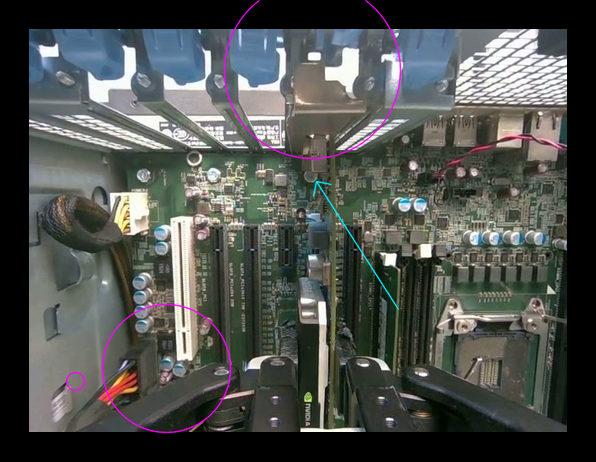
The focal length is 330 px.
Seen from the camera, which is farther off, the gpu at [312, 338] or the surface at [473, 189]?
The surface at [473, 189]
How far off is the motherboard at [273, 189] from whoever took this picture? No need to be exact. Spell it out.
Two hundred two millimetres
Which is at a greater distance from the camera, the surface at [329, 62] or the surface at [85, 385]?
The surface at [85, 385]
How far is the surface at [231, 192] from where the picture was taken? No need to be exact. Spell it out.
Two hundred one millimetres
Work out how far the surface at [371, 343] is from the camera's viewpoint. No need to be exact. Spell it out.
Two hundred thirteen millimetres
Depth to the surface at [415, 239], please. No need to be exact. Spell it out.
Two hundred five millimetres
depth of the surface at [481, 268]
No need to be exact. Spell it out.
Two hundred seven millimetres
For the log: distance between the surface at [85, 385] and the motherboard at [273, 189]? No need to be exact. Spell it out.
One hundred forty-six millimetres
